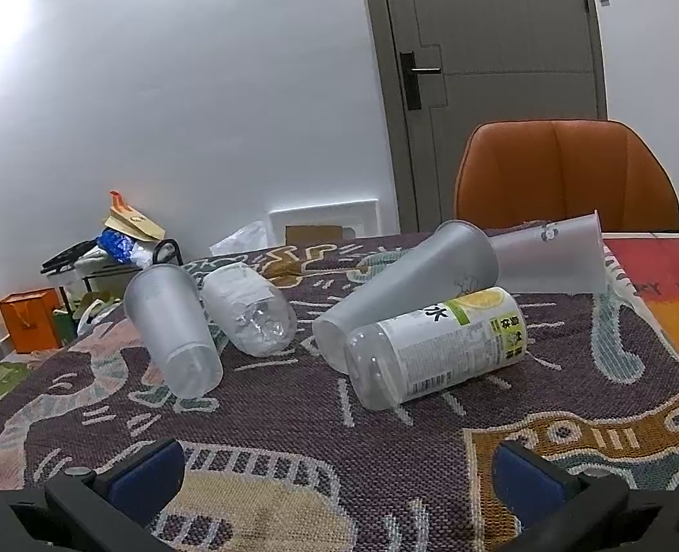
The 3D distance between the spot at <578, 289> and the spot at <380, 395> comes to 244 millimetres.
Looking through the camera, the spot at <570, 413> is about 286 millimetres away.
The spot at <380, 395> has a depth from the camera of 329 millimetres.
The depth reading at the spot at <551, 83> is 1618 millimetres.
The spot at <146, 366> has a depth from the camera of 458 millimetres.
